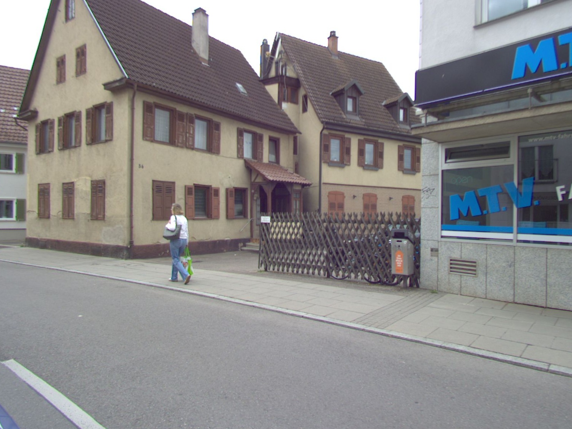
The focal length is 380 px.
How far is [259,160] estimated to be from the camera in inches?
720

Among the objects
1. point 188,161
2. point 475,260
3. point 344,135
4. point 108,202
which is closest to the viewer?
point 475,260

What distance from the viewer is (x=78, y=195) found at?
14.6m

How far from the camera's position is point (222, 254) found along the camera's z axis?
16.2 meters

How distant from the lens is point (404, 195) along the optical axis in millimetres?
22500

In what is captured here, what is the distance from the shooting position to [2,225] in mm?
20827

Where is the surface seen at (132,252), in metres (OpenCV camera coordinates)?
(-5.17, 1.25, 12.83)

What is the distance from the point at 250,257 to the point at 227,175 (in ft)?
12.3

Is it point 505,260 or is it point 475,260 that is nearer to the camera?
point 505,260

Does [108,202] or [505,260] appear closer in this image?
[505,260]

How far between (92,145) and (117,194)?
252 cm

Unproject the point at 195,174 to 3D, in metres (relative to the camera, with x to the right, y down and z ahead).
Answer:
(-3.60, -1.54, 15.21)

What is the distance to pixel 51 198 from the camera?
15900 mm

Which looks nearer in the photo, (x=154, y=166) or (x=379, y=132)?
(x=154, y=166)

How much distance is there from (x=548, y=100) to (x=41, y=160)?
1836 centimetres

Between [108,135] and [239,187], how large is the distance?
5883 mm

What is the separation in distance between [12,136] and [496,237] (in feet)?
79.6

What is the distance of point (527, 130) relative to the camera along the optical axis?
6.11m

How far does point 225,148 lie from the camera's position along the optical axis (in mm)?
16484

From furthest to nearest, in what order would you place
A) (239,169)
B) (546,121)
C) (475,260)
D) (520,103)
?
1. (239,169)
2. (475,260)
3. (546,121)
4. (520,103)

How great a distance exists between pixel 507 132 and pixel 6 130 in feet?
81.6

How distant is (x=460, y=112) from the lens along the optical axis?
7.03 meters

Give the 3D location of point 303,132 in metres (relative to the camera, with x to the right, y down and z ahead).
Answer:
(0.97, -4.43, 21.17)
